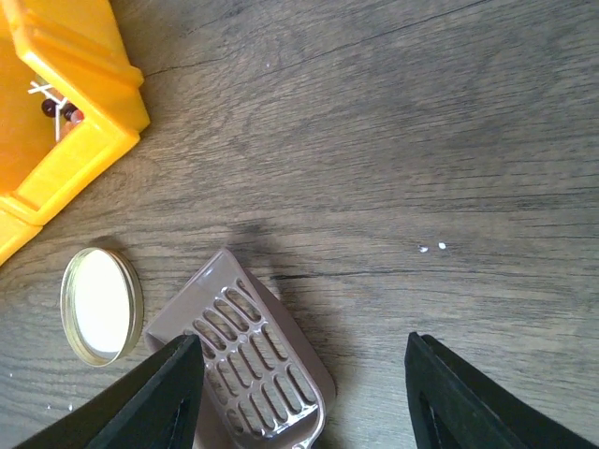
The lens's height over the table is 17 cm.
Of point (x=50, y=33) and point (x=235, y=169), point (x=50, y=33) is higher.
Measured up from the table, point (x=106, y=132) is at 4 cm.
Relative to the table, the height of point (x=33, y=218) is 3 cm.
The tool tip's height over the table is 8 cm.
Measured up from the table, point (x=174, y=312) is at 2 cm.
